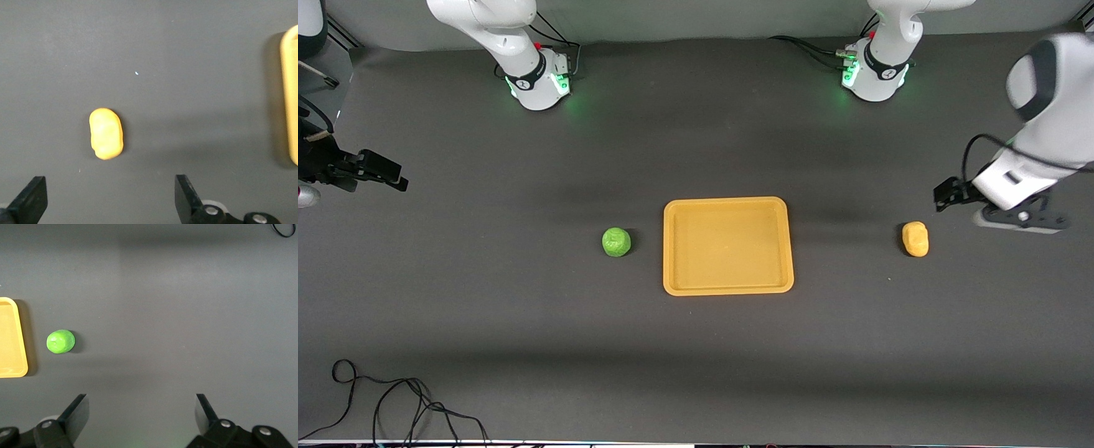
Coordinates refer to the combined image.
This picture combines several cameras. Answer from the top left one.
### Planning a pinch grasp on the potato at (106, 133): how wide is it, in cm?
~5.9 centimeters.

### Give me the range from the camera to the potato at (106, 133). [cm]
~40.4 centimeters.

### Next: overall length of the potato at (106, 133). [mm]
~94 millimeters.

